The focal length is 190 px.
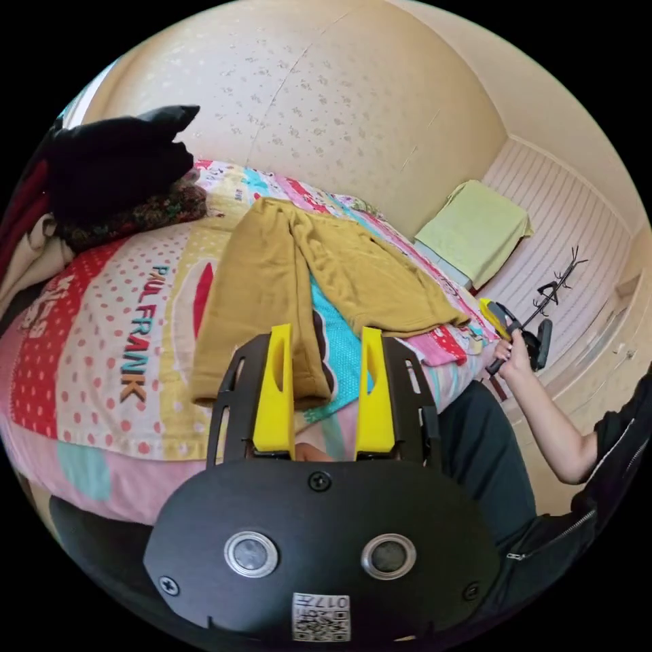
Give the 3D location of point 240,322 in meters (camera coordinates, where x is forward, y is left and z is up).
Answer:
(0.209, 0.102, 0.012)

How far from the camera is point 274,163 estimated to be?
1.213 m

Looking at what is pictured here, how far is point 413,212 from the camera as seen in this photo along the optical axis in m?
2.079

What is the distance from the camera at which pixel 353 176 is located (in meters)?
1.522

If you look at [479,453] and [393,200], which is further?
[393,200]

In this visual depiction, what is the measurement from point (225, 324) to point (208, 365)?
0.056 metres

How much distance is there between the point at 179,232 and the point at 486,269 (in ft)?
9.526

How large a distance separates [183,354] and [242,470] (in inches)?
6.18

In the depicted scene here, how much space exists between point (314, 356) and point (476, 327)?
2.750 ft

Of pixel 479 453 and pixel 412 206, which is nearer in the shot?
pixel 479 453

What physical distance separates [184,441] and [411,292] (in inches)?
23.36

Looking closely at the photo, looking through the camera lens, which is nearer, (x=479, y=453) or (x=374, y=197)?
(x=479, y=453)

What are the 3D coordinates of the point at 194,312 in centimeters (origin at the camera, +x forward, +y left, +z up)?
(18.9, 15.4, 2.4)

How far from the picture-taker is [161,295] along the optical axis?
0.587 ft

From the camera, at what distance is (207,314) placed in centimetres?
19.1

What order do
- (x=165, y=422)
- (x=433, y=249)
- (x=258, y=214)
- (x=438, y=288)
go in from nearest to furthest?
(x=165, y=422) → (x=258, y=214) → (x=438, y=288) → (x=433, y=249)

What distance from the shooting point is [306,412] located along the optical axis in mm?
182

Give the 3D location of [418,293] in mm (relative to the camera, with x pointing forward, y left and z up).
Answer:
(549, -279, 123)

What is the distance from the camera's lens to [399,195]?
183.0cm

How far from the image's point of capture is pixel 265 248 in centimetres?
33.9

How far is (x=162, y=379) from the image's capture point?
5.09 inches

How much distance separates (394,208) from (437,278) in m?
1.522

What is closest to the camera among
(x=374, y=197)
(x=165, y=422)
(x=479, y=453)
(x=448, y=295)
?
(x=165, y=422)
